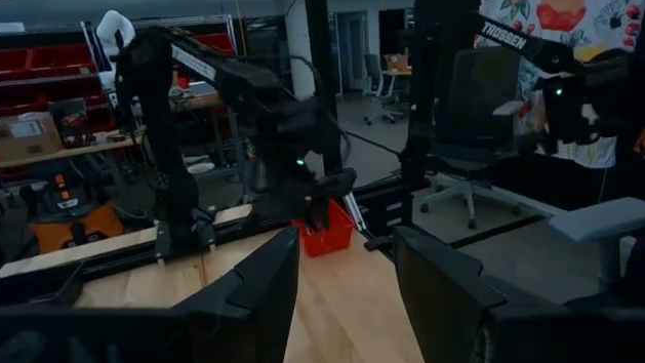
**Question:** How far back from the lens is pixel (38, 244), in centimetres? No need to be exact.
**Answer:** 203 centimetres

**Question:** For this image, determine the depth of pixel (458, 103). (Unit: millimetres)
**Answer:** 2284 millimetres

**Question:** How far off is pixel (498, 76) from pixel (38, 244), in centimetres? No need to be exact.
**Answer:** 310 centimetres

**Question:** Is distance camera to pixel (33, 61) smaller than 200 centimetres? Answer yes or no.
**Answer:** no

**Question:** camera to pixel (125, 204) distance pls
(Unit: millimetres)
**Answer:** 2674 millimetres

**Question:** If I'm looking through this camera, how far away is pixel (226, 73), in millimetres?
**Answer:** 473 millimetres

